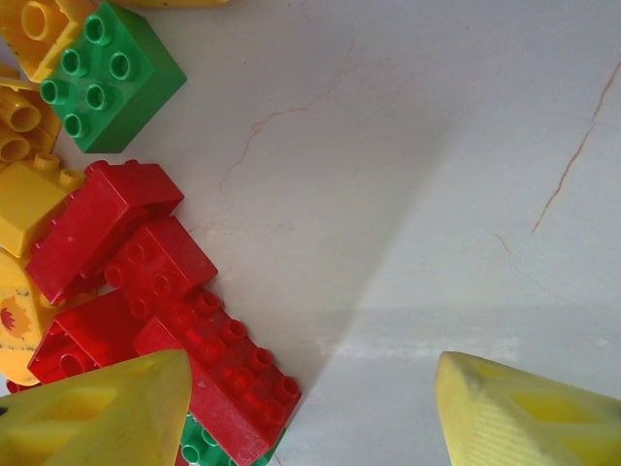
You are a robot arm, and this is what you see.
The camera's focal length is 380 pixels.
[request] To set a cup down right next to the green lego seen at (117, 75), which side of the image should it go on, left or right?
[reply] Left
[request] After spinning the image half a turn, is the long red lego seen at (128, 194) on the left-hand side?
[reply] No
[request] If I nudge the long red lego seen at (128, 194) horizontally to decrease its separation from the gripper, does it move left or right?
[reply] Right
